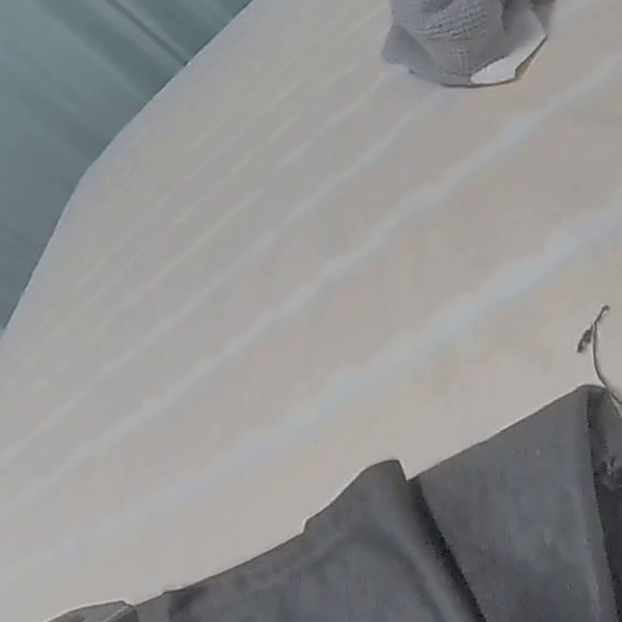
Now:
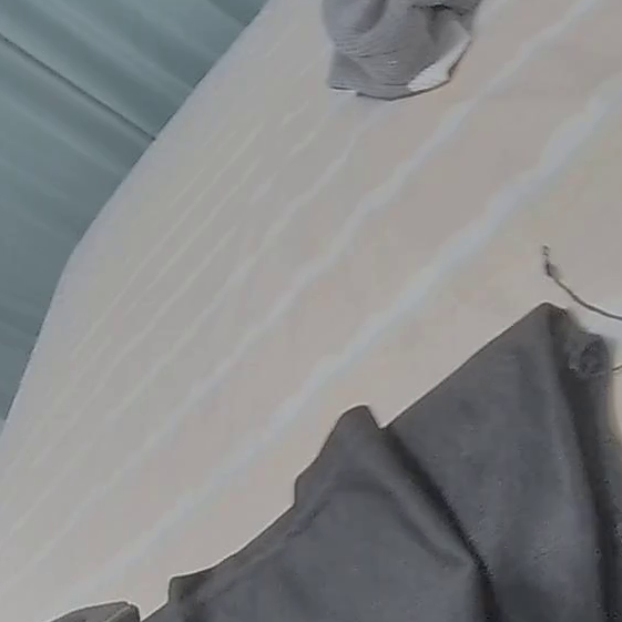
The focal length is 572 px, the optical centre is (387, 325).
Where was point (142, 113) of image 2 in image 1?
[176, 34]
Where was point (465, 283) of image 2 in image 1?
[512, 327]
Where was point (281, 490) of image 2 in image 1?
[288, 509]
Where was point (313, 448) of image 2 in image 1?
[330, 484]
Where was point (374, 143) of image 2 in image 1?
[425, 133]
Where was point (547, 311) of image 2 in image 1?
[590, 396]
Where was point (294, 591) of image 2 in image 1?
[289, 620]
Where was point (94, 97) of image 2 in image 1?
[129, 15]
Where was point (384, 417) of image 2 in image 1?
[410, 470]
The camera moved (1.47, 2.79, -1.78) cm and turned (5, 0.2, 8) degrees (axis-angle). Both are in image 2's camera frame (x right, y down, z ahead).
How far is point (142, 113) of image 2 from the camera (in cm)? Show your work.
Match in image 1: (176, 34)
Lens distortion: too large to triangulate
Depth ≈ 152.0 cm
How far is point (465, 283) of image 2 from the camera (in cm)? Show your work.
Match in image 1: (512, 327)
Lens distortion: small
Corrected for the turn = (512, 327) rotated by (-5, -0.2, -8) degrees = (513, 360)
Parallax in y = 360 - 283 = 77 px
Pixels from centre = 360 - 325 = 35 px
Depth = (focal length · move down - pixels from centre · move ahead) / parallax = (572 · 2.79 - 35 · (-1.78)) / 77 = (1595.88 - (-62.3)) / 77 = 1658.18 / 77 = 21.5 cm
